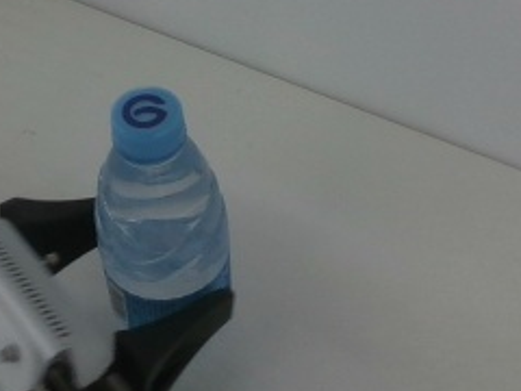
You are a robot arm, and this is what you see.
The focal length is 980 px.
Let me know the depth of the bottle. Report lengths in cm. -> ~42.5 centimeters
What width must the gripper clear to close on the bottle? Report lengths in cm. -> ~5.7 centimeters
